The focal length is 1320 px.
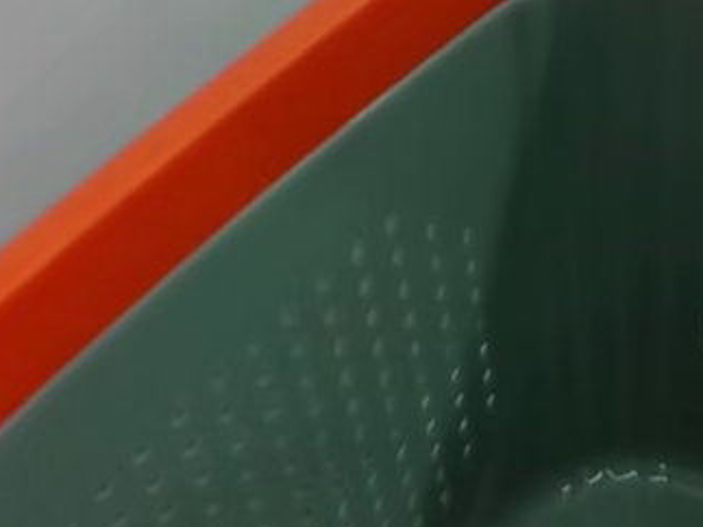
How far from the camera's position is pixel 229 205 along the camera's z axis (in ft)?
0.755

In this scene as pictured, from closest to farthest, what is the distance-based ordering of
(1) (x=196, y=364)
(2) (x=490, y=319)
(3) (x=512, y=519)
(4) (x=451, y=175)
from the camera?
(1) (x=196, y=364) < (4) (x=451, y=175) < (2) (x=490, y=319) < (3) (x=512, y=519)

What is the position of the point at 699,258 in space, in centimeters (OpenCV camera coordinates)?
(8.0, -0.1, 31.5)

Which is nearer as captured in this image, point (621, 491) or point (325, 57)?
point (325, 57)

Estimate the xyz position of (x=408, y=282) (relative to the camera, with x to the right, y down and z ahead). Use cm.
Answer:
(1.2, 0.4, 28.4)

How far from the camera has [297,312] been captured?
0.259 m

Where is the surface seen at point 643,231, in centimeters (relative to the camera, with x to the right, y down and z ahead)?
(6.7, -0.7, 31.3)

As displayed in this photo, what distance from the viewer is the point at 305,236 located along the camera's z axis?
0.250 m

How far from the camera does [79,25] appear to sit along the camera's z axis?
24.5 centimetres

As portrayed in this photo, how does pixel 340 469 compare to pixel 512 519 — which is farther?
pixel 512 519

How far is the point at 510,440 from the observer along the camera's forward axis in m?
0.351

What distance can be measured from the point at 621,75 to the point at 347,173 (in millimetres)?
69

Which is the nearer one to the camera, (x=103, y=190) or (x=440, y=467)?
(x=103, y=190)

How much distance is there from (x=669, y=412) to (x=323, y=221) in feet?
0.473

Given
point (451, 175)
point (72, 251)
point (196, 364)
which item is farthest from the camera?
point (451, 175)

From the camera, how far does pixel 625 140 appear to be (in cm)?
29.4

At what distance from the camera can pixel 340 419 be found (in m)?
0.288

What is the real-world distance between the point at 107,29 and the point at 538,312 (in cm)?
13.2

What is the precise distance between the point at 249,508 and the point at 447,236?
72 mm

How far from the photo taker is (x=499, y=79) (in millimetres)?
273

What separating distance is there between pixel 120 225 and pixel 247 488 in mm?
82

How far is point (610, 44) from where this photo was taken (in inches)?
10.90

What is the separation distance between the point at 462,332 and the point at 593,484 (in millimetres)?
86
